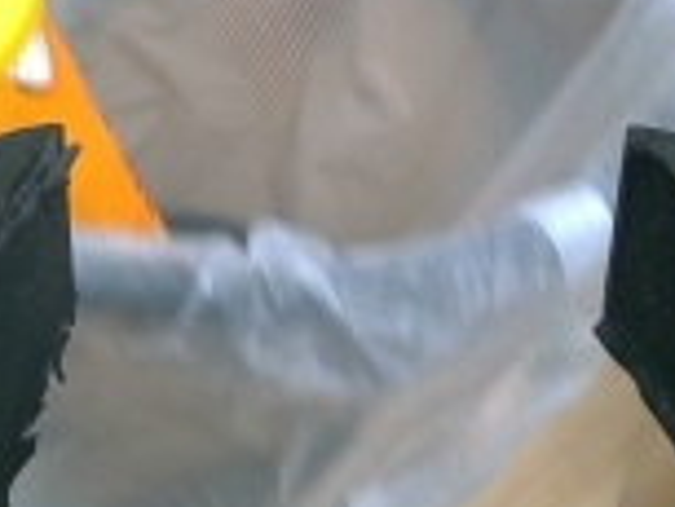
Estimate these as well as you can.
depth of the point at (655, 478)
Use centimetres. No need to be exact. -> 41 centimetres
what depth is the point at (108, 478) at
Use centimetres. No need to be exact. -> 16 centimetres
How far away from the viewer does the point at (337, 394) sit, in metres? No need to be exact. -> 0.13 metres
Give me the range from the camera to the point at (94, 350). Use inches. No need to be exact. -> 5 inches
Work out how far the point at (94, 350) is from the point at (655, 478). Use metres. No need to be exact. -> 0.34 metres
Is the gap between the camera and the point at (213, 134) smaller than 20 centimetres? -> no
